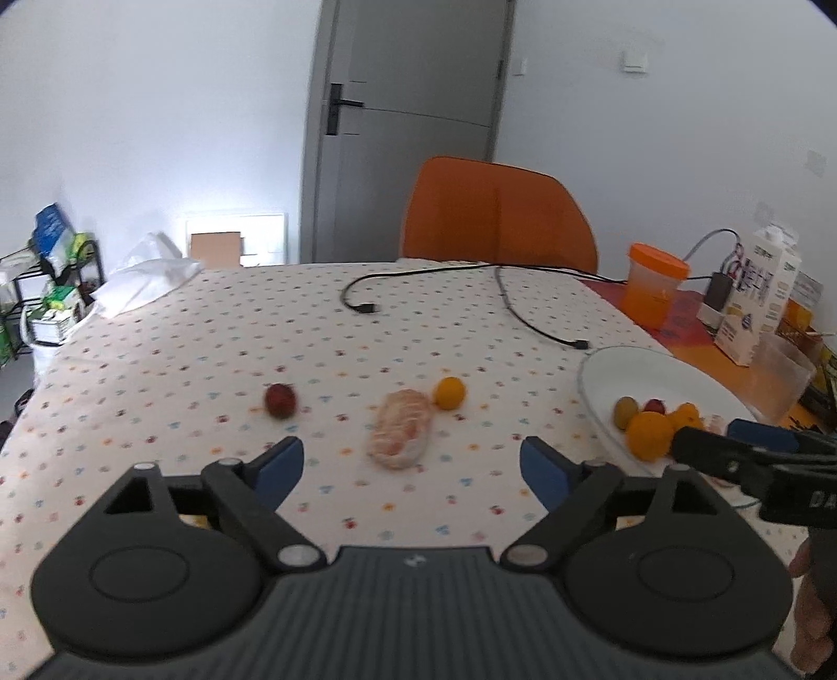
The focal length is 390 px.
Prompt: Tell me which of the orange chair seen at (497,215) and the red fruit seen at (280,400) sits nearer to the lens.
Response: the red fruit

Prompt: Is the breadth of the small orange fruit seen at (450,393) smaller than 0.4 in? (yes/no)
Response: no

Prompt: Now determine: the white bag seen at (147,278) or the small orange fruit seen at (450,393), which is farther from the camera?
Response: the white bag

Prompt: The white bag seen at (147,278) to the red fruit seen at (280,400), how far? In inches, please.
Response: ~11 in

